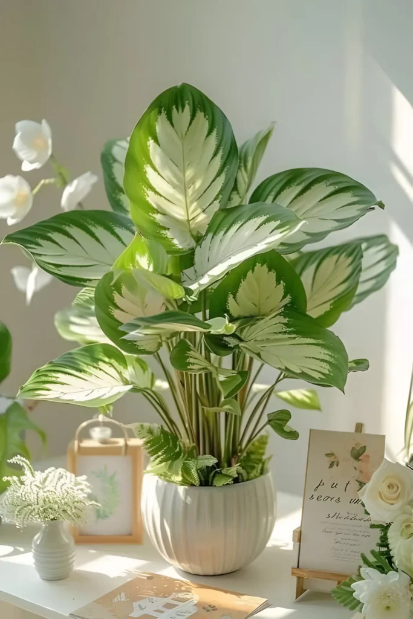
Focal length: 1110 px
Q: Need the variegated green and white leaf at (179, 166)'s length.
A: 0.7 ft
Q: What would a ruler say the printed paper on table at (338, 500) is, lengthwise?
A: 0.6 ft
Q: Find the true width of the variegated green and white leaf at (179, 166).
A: 0.4 ft
